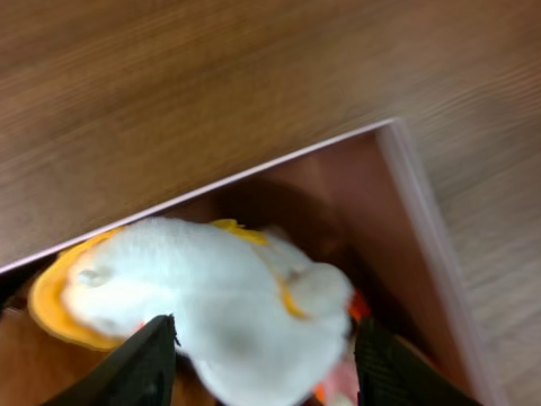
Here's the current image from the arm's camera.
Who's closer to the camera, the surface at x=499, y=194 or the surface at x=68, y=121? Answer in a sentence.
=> Of the surface at x=68, y=121 and the surface at x=499, y=194, the one nearer the lens is the surface at x=68, y=121.
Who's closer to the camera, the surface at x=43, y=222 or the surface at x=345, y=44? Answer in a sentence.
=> Of the surface at x=345, y=44 and the surface at x=43, y=222, the one nearer the lens is the surface at x=43, y=222.
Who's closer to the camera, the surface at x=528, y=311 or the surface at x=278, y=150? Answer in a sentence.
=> Of the surface at x=278, y=150 and the surface at x=528, y=311, the one nearer the lens is the surface at x=278, y=150.
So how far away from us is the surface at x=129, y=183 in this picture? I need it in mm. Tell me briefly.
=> The depth at the surface at x=129, y=183 is 199 mm.
